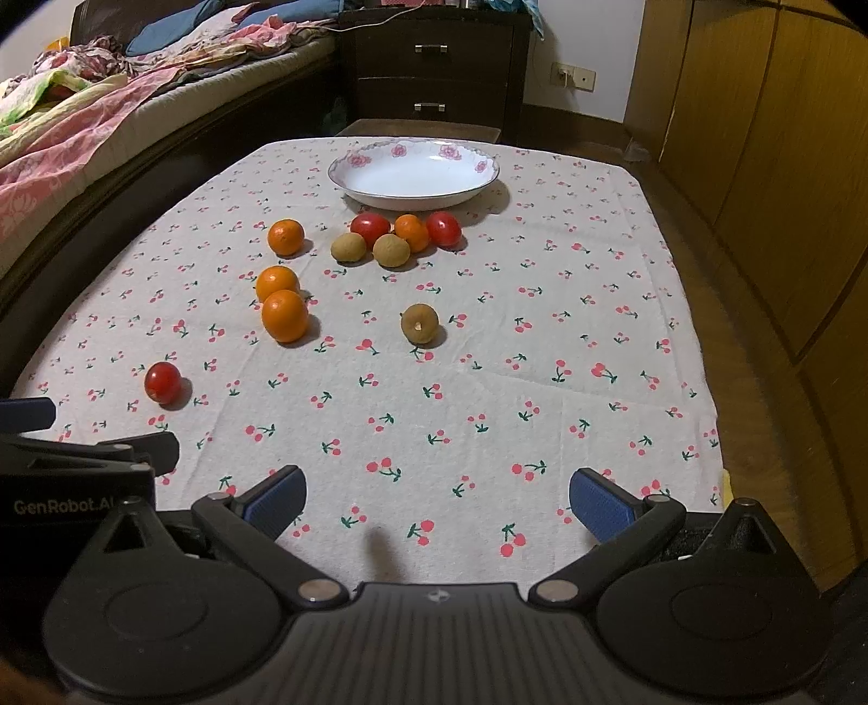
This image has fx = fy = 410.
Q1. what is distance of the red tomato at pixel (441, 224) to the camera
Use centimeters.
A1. ~33.9 cm

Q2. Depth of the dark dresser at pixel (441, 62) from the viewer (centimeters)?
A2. ~93.2 cm

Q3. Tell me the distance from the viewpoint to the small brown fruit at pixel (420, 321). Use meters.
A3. ~0.265 m

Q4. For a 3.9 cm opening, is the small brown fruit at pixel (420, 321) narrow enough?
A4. yep

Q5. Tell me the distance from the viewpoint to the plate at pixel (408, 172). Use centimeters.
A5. ~44.8 cm

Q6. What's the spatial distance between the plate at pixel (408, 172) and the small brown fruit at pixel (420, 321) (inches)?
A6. ~11.1 in

